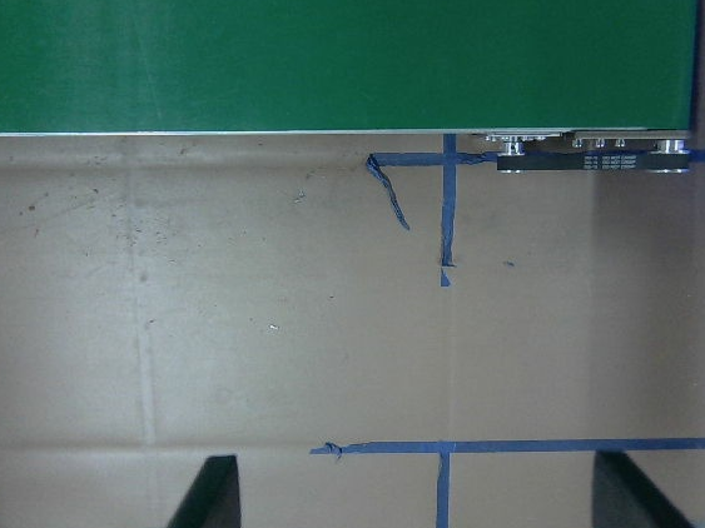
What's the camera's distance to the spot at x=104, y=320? 47.8 centimetres
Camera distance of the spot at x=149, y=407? 49.0 centimetres
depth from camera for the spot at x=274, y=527 50.4 centimetres
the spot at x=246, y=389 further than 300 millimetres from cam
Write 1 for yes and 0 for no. 1
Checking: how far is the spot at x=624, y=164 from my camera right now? 38.3 centimetres
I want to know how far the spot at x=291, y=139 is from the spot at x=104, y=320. 21.1 centimetres
